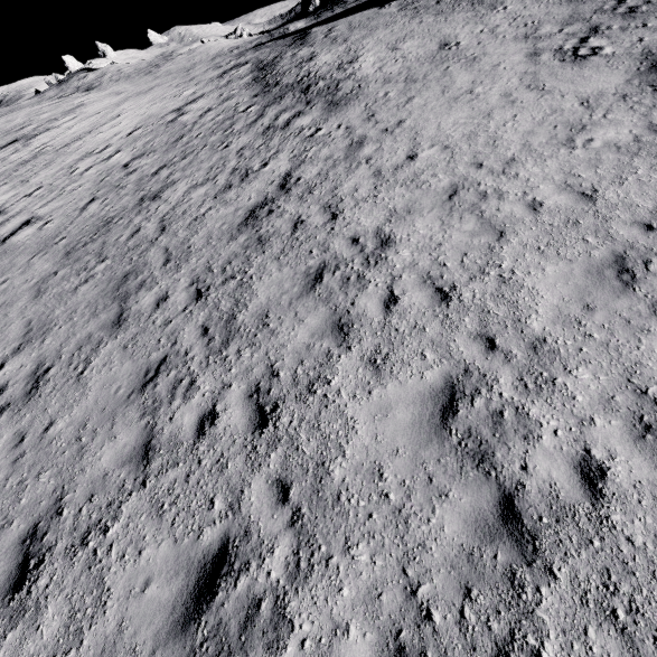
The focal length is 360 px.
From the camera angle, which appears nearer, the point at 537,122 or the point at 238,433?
the point at 238,433

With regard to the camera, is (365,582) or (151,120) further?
(151,120)

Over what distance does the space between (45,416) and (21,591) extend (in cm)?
331

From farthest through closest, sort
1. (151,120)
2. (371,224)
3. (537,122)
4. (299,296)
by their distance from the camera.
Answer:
(151,120) > (537,122) > (371,224) > (299,296)

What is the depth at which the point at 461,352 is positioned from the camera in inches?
241

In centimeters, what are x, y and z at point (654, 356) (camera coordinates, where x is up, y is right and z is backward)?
(-41, 482, -528)

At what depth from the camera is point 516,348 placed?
19.4 feet

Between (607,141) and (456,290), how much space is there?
20.4ft

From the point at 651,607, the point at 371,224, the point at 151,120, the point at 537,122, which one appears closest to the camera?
the point at 651,607

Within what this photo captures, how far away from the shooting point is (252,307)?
8150mm

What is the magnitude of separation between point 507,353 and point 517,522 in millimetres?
2554

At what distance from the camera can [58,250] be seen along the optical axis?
12.3m

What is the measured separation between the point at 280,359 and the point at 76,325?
614cm

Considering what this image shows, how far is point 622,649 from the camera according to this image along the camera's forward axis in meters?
3.52

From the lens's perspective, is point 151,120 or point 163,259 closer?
point 163,259

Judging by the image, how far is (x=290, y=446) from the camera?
578 centimetres

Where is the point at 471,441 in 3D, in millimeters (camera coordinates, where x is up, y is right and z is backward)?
(-1618, 2060, -5160)

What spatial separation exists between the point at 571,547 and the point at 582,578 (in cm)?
28

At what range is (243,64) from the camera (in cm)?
2412

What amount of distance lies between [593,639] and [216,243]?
1043 centimetres

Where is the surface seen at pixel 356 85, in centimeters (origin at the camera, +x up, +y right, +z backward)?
(1069, 124, -1555)

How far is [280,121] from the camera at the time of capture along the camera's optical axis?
15.0 m

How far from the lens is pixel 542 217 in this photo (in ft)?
25.2
